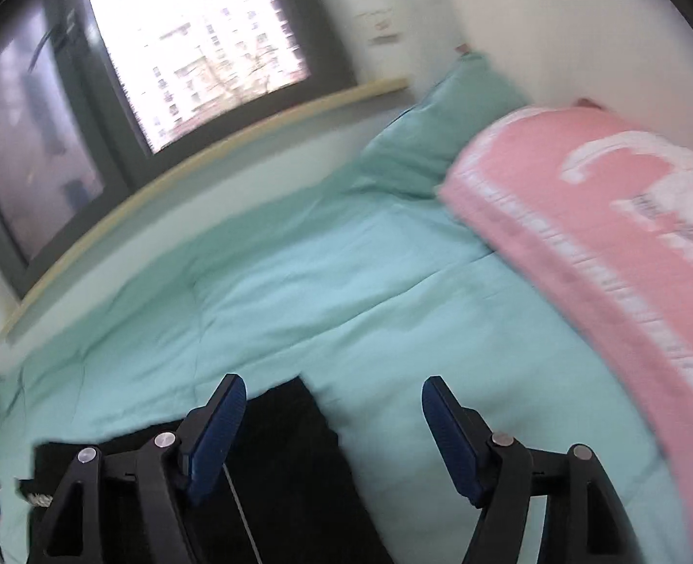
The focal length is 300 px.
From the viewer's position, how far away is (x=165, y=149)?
555mm

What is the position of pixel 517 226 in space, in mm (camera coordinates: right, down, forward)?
(208, -71, 316)

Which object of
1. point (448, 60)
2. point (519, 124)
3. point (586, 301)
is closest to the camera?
point (586, 301)

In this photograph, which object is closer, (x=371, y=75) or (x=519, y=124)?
(x=519, y=124)

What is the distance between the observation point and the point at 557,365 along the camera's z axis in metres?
0.21

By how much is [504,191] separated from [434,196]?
15.2 cm

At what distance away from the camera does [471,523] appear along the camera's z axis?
0.15 m

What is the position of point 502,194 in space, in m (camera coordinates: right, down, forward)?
(0.199, -0.114, 0.333)

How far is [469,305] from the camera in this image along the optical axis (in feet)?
1.02

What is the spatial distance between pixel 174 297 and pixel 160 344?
10.1cm

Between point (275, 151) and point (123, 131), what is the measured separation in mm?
395

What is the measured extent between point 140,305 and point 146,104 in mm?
479

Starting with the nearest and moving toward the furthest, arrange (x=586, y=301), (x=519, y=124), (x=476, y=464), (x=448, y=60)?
1. (x=476, y=464)
2. (x=586, y=301)
3. (x=519, y=124)
4. (x=448, y=60)

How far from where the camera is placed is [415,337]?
0.31 m

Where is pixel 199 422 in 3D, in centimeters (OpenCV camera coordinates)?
(-4.4, 4.1, 7.4)

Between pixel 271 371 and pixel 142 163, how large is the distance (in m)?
0.59

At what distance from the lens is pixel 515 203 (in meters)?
0.31

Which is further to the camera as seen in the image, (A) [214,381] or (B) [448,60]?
(B) [448,60]

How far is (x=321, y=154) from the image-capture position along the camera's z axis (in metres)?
0.60

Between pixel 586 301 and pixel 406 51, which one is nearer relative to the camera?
pixel 586 301

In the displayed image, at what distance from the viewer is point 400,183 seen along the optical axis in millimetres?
501

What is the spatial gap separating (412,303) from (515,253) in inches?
5.77

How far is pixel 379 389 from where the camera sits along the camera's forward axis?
0.28m
